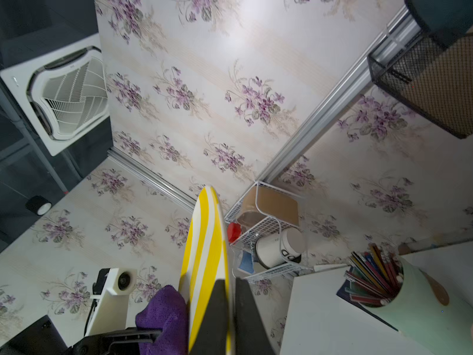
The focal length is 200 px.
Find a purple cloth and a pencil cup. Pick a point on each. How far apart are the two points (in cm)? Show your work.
Purple cloth: pixel (165, 314), depth ≈ 21.0 cm
Pencil cup: pixel (427, 312), depth ≈ 31.1 cm
Gap across the image ≈ 38.4 cm
Depth gap = 31.1 - 21.0 = 10.1 cm
Total distance = √(gap across the image² + depth gap²) = √(38.4² + 10.1²) = 39.7 cm
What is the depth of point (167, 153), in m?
0.718
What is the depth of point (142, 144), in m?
0.739
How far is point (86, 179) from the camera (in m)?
0.758
